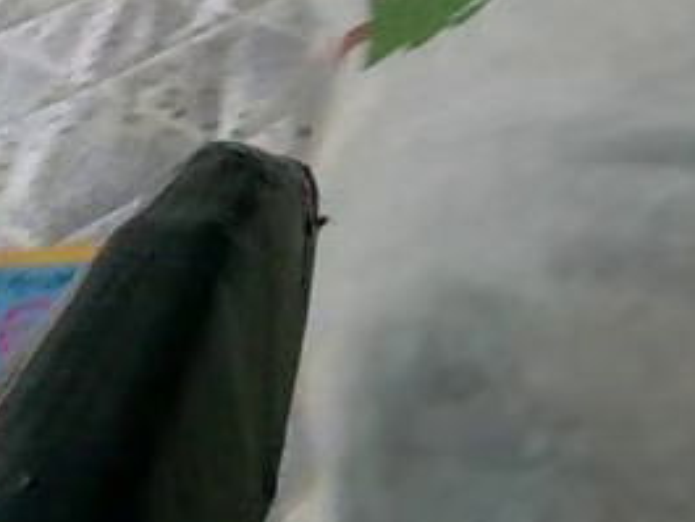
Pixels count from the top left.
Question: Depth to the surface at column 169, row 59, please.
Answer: 22.1 inches

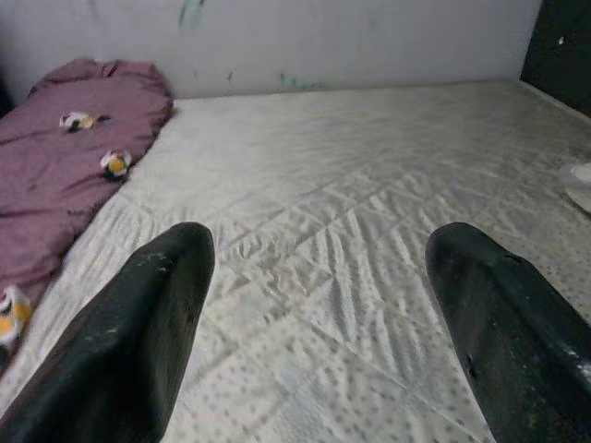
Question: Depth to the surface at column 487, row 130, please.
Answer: 38.0 inches

